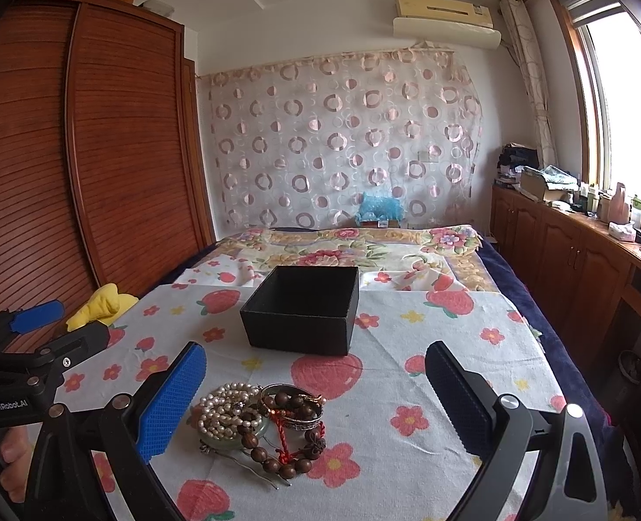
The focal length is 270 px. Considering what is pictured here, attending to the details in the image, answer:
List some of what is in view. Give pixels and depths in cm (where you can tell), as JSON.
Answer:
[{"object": "brown bead bracelet", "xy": [274, 452]}, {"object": "pearl strand", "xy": [225, 407]}, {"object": "open black box", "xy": [305, 310]}, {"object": "silver bangle", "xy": [293, 406]}, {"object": "hairpin", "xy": [247, 464], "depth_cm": 17.6}]

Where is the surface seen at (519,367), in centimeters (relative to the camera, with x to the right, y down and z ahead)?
(23.4, 12.2, 23.2)

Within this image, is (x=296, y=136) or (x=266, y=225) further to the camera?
(x=266, y=225)

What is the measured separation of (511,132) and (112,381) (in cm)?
262.9

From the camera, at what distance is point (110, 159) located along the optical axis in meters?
0.759

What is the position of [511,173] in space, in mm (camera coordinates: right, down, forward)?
(1470, -680, 1609)

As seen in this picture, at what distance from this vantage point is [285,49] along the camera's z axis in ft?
5.670

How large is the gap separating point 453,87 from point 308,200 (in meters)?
1.550

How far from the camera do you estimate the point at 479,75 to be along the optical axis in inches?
59.37

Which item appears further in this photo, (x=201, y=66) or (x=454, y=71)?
(x=201, y=66)

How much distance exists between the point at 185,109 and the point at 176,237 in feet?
2.324

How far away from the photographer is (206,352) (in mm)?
319

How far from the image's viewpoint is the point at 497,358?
254mm

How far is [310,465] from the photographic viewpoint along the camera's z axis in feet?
0.557

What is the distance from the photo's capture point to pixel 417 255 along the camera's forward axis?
120.6 cm

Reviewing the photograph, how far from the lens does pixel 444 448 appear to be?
0.172 meters

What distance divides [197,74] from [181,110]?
49.98 inches

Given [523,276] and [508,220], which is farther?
[508,220]
